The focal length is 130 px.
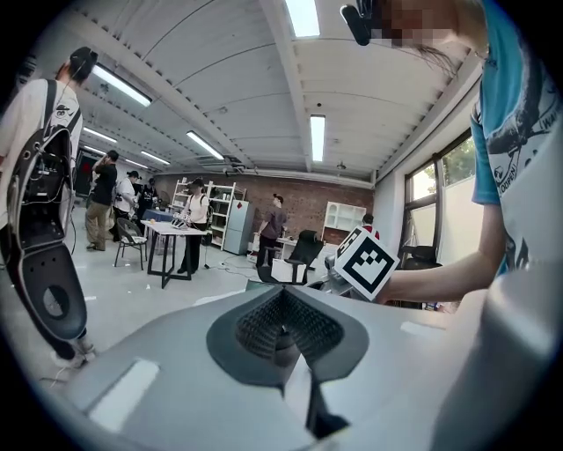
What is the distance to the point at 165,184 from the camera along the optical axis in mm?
4802

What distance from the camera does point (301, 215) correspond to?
373.3cm

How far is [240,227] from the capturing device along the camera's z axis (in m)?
3.522

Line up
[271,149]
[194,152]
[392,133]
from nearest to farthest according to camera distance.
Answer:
[392,133] → [271,149] → [194,152]

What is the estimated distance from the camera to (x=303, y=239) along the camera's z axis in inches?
72.99

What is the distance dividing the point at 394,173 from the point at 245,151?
369.3cm

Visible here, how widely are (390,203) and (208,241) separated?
11.981 ft

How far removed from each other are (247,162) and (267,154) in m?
0.824

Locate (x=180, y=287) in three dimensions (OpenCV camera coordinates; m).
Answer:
(-1.333, 0.855, 1.374)

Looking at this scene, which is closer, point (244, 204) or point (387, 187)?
point (387, 187)

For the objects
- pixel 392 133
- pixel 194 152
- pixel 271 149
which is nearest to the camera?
pixel 392 133

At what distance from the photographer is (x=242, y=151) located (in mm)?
3418

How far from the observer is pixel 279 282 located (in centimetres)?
139.7

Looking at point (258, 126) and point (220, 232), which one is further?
point (220, 232)

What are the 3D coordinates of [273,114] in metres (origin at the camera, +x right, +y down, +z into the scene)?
(-0.174, -1.877, 1.931)

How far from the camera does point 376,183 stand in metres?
3.232

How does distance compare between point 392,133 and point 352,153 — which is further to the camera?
point 352,153

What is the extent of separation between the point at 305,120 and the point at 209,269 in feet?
9.899

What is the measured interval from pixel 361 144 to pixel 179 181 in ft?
20.869

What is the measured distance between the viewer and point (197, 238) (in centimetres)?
192.7

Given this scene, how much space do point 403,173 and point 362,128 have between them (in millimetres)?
1378

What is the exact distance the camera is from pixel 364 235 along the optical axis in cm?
15.2

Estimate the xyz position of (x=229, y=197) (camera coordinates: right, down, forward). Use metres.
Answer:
(-1.601, -0.723, 3.746)
